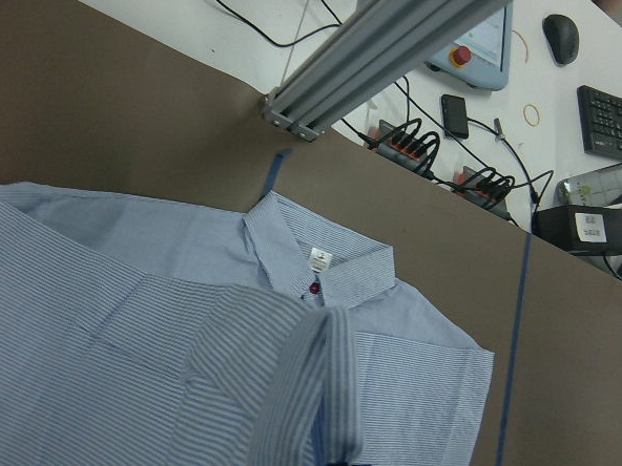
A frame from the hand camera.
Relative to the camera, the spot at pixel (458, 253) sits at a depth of 64 centimeters.
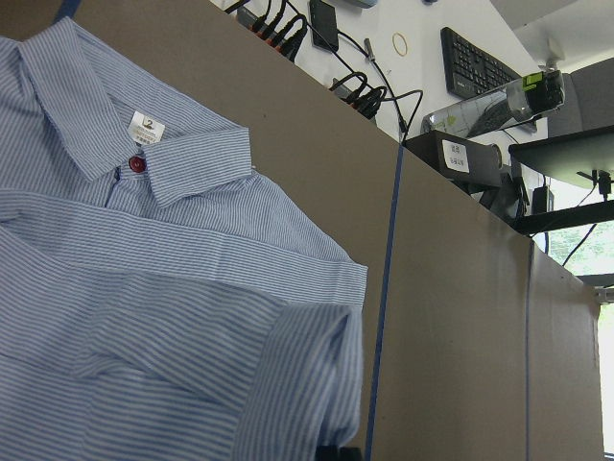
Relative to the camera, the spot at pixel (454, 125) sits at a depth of 81 centimeters.
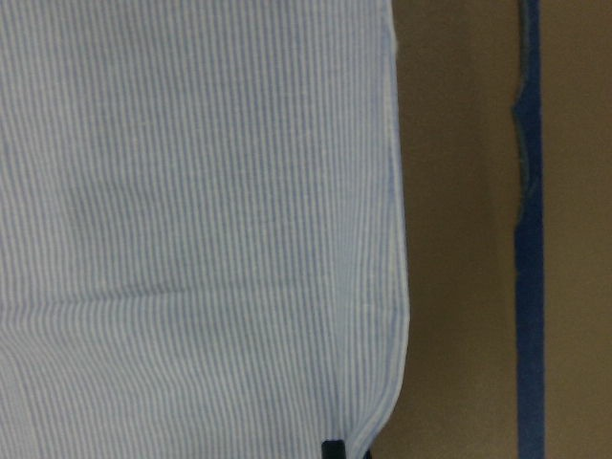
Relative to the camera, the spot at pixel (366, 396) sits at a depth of 16 centimeters.
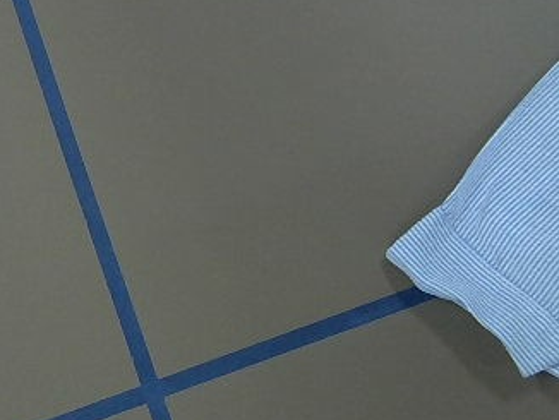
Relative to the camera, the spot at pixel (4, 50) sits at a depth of 47 centimeters.
